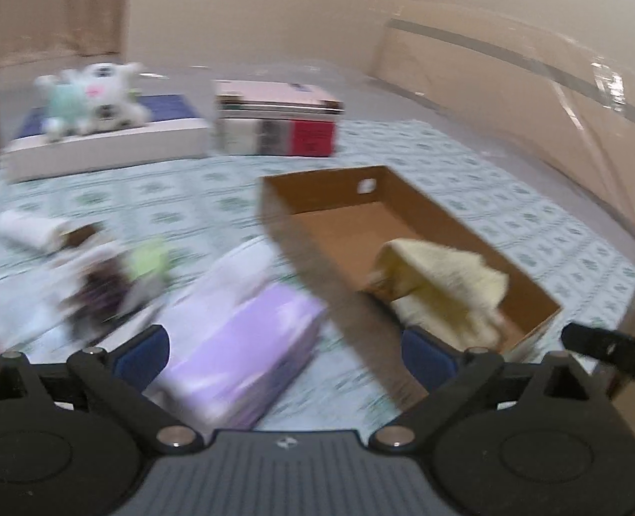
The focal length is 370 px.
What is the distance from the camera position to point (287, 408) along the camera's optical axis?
0.915 feet

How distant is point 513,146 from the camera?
117.1cm

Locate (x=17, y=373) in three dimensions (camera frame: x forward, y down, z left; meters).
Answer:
(0.068, 0.031, 0.074)

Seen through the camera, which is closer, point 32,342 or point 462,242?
point 32,342

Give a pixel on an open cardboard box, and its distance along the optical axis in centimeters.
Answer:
(427, 223), 50.4 centimeters

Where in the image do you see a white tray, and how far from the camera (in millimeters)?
[111, 148], 516 millimeters

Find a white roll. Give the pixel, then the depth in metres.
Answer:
(28, 230), 0.347 metres

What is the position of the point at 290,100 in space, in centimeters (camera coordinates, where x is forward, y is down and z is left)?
(65.1, -29.2, 4.8)

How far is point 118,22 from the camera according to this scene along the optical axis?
1.45m

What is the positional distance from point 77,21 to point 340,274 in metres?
2.06

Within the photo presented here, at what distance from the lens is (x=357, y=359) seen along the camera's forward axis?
0.33m

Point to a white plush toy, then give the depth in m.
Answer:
(96, 94), 0.473 m

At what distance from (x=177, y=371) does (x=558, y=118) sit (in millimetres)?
1358

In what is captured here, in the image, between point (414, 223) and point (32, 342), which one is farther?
point (414, 223)

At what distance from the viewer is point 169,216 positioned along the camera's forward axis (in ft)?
1.51

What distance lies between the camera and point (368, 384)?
0.31 meters

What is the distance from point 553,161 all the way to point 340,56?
107.1 cm

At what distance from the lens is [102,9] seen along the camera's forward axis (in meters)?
1.37

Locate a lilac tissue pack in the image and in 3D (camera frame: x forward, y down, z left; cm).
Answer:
(240, 352), at (23.6, 6.2, 5.0)

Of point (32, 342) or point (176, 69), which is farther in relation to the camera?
point (176, 69)

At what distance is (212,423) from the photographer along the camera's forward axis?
0.20m

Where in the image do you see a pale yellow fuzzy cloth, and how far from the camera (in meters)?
[441,286], 0.332 meters

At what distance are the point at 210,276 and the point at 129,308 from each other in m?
0.09
